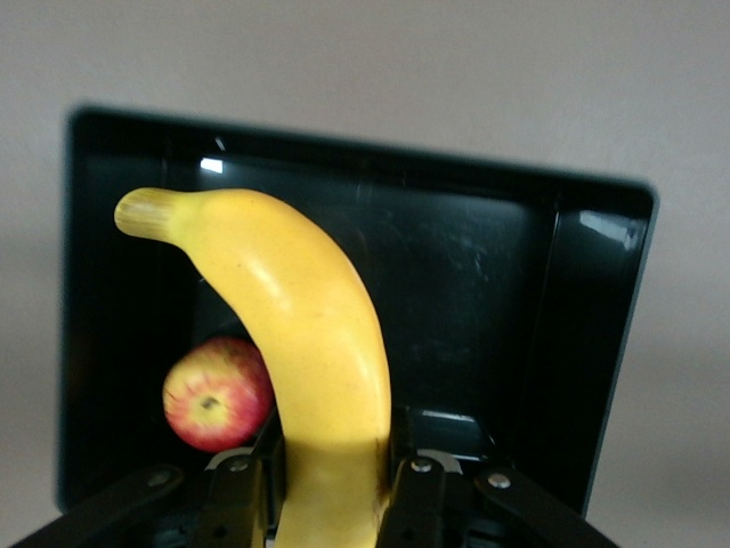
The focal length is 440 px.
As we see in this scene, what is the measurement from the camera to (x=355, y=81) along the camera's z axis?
31.9 centimetres

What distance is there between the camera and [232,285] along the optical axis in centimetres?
12.9

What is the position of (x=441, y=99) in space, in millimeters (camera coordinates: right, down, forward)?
(54, -131, 322)

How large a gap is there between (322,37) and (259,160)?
9.8 centimetres

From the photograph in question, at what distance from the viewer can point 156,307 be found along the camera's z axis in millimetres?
343

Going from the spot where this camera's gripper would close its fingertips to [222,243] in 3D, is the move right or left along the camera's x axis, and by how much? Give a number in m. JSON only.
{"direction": "left", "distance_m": 0.032}

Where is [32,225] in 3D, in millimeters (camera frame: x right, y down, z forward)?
(-257, -41, 335)

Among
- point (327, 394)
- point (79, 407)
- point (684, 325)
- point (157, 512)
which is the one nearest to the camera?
point (157, 512)

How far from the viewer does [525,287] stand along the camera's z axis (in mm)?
346

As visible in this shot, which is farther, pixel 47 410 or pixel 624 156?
pixel 47 410

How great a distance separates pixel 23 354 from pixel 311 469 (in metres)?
0.344

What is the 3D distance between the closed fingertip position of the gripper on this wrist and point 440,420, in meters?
0.219

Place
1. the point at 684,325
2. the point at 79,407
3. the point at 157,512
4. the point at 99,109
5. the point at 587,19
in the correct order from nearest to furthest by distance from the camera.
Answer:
the point at 157,512, the point at 99,109, the point at 79,407, the point at 587,19, the point at 684,325

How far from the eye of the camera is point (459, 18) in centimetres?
31.3

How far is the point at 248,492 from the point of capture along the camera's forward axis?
0.104m

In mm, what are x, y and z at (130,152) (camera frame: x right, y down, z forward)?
(-152, -81, 280)

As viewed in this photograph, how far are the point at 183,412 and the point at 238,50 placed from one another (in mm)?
254

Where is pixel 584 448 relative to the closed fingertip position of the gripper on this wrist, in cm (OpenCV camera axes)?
(14.5, 4.3, 10.9)

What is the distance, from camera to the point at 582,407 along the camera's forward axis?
28.0 centimetres

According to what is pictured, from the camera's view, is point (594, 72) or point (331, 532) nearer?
point (331, 532)

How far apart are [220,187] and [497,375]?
262mm

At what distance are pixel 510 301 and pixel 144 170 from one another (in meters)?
0.284

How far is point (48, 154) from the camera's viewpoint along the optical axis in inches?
12.85

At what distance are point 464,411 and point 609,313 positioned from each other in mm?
149

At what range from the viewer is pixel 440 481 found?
111 millimetres

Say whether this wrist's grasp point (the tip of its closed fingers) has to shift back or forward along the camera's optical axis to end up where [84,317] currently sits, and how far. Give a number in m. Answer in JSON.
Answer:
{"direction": "forward", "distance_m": 0.094}

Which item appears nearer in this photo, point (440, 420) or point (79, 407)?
point (79, 407)
